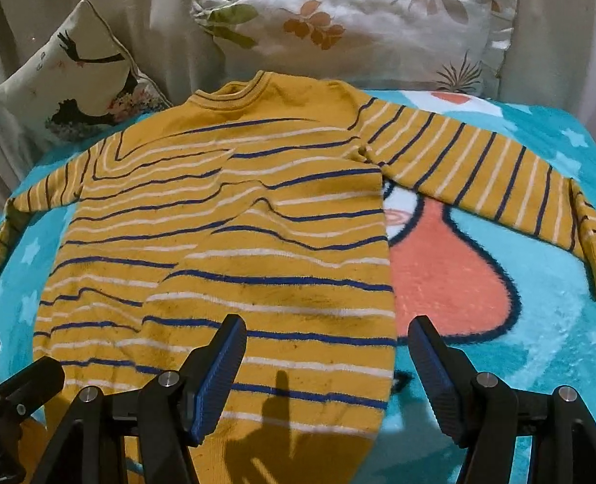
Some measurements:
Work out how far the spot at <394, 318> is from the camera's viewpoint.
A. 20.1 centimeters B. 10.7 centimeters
A
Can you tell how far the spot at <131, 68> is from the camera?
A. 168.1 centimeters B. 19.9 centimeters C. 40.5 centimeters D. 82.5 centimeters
C
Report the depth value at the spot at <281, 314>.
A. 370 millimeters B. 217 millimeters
B
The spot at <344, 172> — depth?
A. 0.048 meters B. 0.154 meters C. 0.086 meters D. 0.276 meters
D
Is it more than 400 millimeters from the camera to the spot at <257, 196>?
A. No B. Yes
A
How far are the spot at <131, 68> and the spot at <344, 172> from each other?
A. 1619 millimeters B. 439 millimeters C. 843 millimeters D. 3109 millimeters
B
